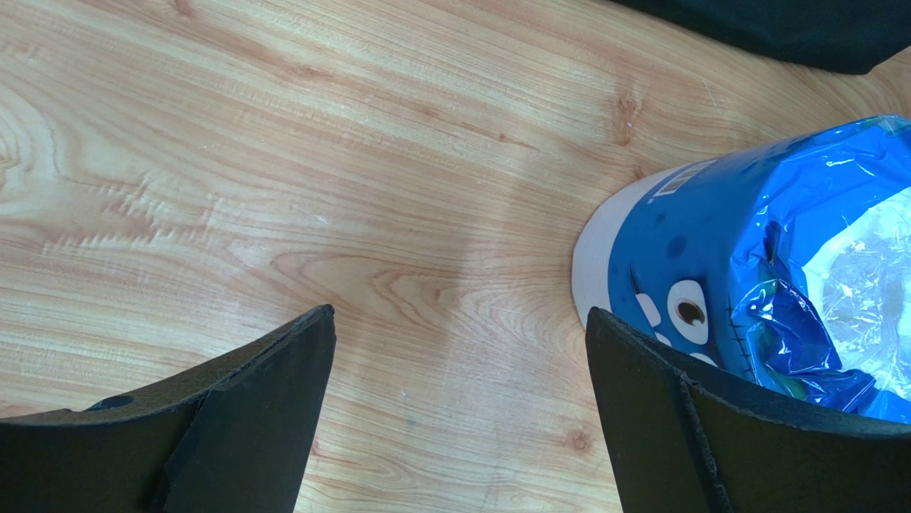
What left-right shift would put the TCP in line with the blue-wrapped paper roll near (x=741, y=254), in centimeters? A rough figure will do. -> Approximately 8 cm right.
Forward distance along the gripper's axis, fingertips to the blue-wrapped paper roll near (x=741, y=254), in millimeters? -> 6 mm ahead.
